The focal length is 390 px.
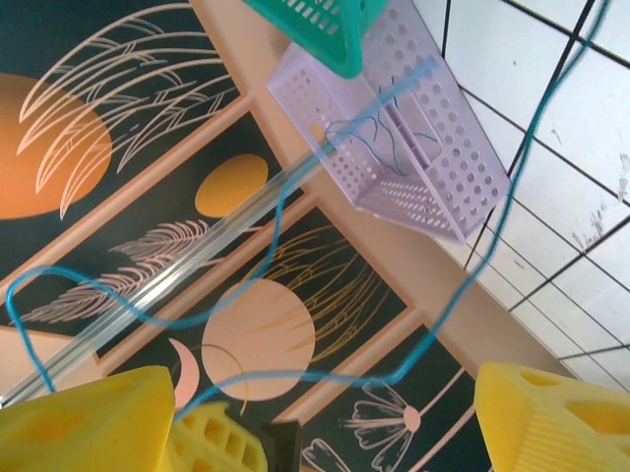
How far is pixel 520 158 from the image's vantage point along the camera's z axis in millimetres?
356

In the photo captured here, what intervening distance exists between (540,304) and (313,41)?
1.508 ft

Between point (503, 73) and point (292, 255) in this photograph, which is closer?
point (503, 73)

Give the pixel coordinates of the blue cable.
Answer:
[482,267]

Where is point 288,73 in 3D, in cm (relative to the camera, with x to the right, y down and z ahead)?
(-4.0, -25.9, 60.0)

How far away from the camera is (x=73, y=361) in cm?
87.7

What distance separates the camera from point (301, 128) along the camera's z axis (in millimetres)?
640

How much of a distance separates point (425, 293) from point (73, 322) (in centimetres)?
74.7

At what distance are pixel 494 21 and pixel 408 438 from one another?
2.186 feet

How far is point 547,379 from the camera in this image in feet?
0.258

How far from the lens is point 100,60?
49.7 centimetres

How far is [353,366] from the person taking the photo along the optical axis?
0.762 m

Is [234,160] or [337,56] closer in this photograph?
[337,56]

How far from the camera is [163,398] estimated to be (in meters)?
0.089

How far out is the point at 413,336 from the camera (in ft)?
2.476

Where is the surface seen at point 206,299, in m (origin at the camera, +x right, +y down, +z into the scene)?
(-0.246, 0.134, 0.879)

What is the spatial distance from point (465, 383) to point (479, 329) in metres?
0.101

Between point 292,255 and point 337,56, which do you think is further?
point 292,255
